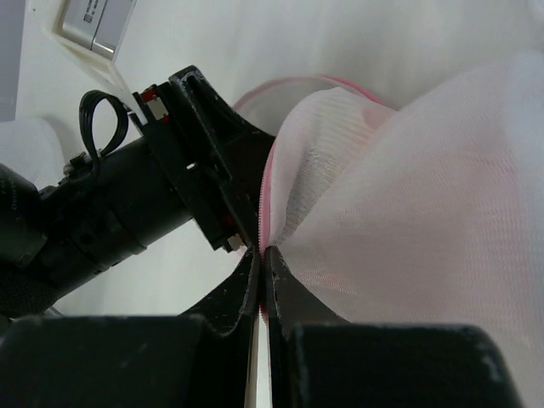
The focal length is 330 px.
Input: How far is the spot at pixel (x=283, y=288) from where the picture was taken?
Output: That's 9.5 cm.
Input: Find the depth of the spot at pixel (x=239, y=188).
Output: Depth: 16.2 cm.
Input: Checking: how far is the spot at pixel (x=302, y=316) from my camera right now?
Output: Around 7.6 cm.
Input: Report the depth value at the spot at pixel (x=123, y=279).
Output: I'd estimate 40.0 cm.
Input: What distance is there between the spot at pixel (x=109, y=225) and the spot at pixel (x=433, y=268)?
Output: They're about 19.7 cm apart.
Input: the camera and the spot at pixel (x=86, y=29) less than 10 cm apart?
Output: No
